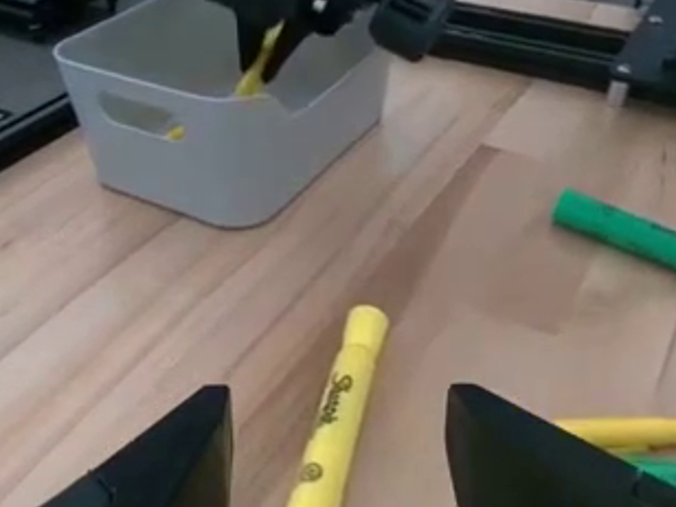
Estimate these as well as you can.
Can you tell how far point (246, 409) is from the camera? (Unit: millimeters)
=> 294 mm.
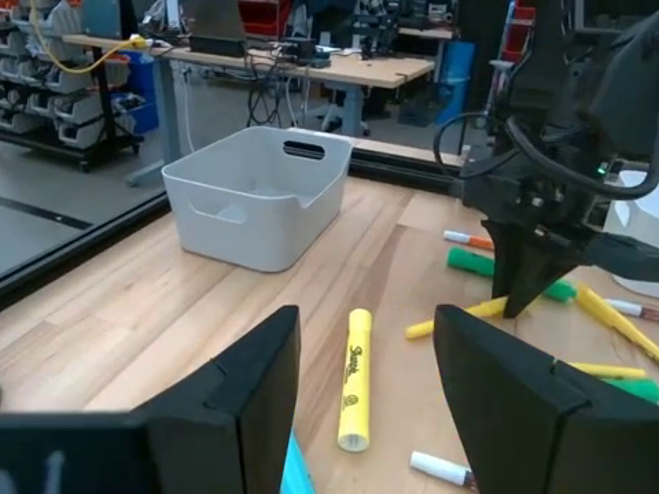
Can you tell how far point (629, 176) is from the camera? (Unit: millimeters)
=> 487 mm.
